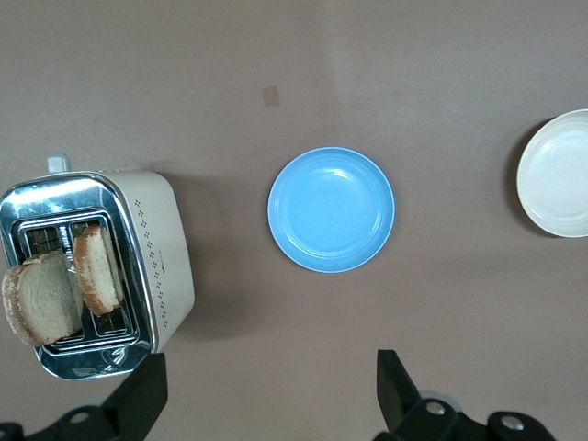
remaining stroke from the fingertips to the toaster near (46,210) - 9.5 inches.
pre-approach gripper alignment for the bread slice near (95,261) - 8.2 inches left; 0.1 inches up.
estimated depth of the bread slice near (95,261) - 15.0 inches.
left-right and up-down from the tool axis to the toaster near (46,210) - 10.8 inches left; 2.2 inches up.
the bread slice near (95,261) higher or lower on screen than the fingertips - Higher.
